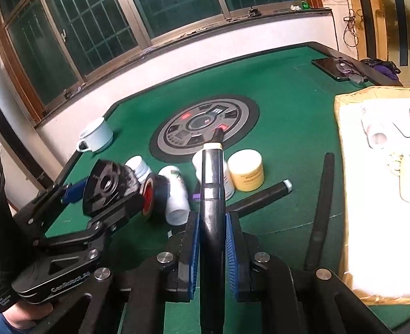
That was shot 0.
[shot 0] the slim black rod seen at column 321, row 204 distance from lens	0.18 metres.
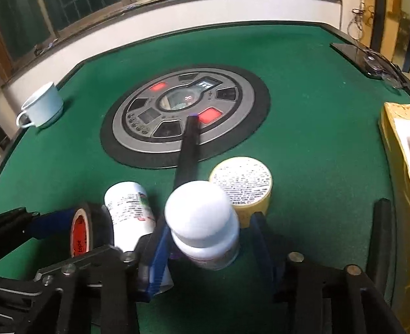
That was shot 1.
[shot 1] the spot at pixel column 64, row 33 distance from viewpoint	1.00 metres.
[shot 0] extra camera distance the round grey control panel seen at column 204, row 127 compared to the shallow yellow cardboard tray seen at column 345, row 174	0.22 metres.
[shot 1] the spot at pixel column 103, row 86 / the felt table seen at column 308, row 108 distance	0.38 metres.
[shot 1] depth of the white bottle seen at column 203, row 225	0.08 metres.
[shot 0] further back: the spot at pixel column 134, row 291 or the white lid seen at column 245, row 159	The white lid seen at column 245, row 159.
